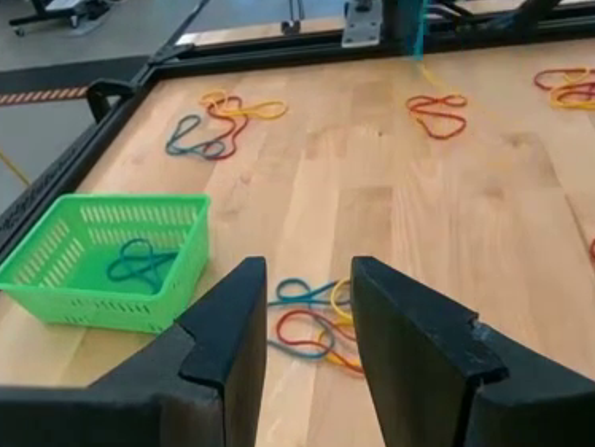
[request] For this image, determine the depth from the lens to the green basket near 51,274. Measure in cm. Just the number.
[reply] 44.6
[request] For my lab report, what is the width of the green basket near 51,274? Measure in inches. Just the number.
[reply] 6.3
